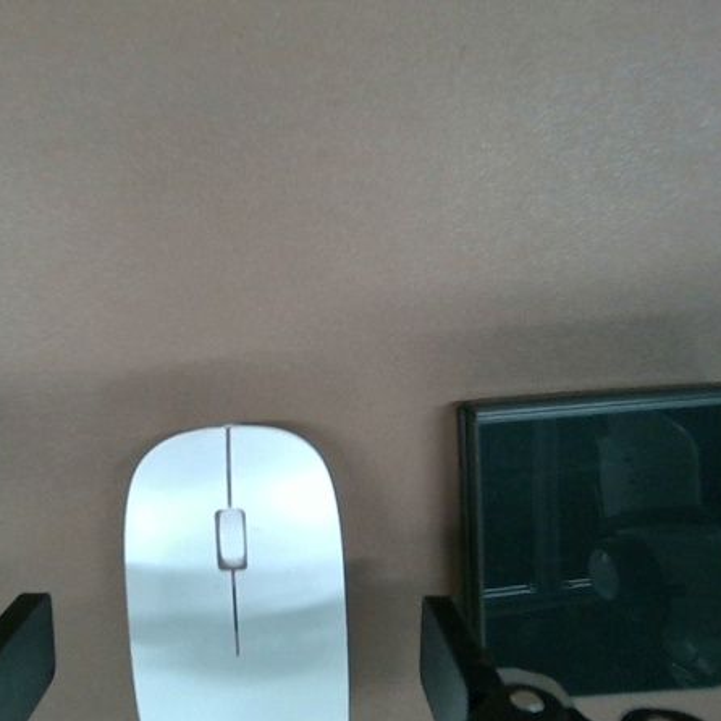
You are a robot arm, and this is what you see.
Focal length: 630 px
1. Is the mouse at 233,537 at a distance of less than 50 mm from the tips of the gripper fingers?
yep
